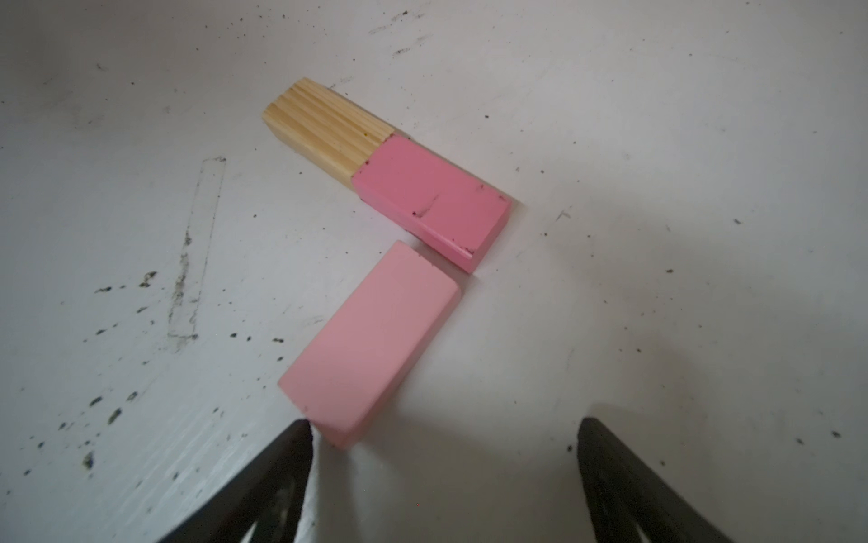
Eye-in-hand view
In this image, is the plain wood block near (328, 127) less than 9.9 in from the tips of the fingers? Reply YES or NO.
YES.
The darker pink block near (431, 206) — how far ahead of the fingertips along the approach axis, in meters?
0.056
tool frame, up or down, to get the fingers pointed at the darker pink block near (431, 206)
up
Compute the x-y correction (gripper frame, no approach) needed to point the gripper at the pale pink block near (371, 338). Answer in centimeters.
left by 2.5 and up by 2.0
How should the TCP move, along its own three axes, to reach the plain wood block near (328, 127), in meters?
left by 0.053, up by 0.079 and forward by 0.088
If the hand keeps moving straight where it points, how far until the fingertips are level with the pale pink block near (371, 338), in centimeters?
2.1
